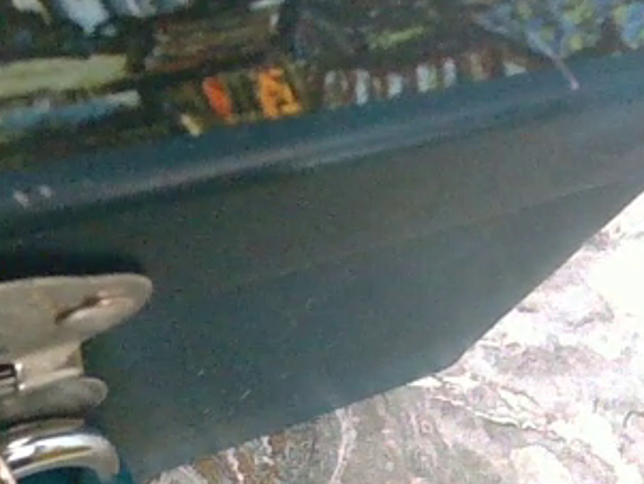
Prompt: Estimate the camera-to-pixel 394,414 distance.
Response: Roughly 12.7 centimetres.

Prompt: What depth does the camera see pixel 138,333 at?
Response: That's 6.6 centimetres.

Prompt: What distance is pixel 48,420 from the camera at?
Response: Estimated at 6.9 centimetres.

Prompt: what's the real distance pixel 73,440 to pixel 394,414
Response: Close to 6.6 centimetres.

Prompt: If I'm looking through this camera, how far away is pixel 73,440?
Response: The camera is 7.0 centimetres from pixel 73,440.

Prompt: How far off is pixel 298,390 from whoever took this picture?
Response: Depth: 10.4 centimetres.

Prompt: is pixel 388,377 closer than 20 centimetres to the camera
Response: Yes

